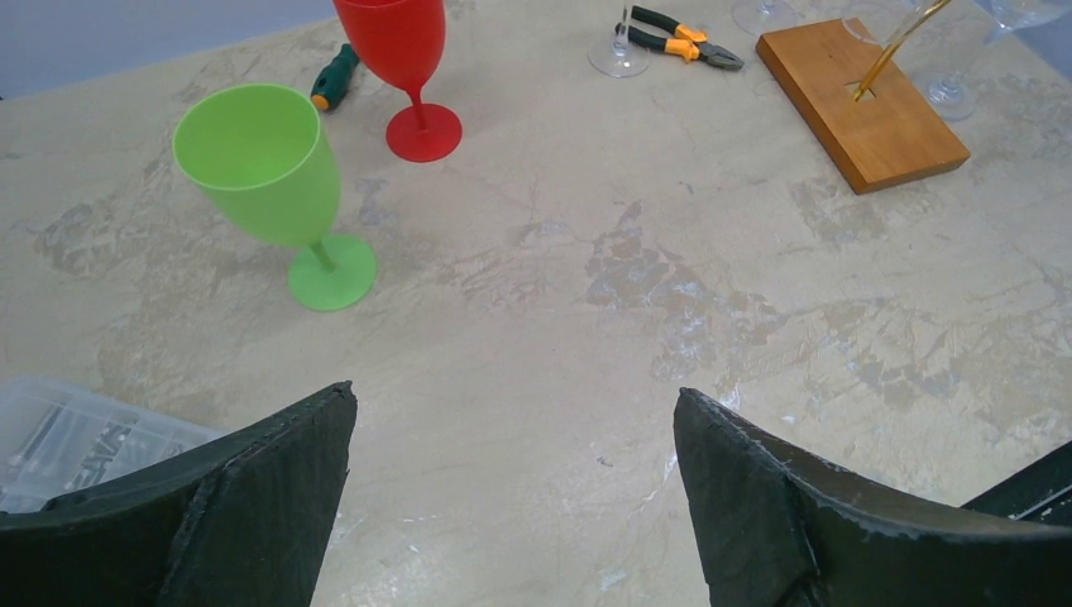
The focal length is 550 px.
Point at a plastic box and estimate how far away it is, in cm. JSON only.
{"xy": [80, 439], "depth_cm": 36.9}
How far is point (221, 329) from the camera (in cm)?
43.8
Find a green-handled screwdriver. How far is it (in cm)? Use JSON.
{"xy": [333, 81], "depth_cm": 52.9}
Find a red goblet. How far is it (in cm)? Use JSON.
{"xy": [396, 28], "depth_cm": 38.9}
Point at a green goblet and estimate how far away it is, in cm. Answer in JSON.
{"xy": [254, 157], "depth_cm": 36.6}
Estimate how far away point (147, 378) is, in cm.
41.8
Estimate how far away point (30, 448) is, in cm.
36.1
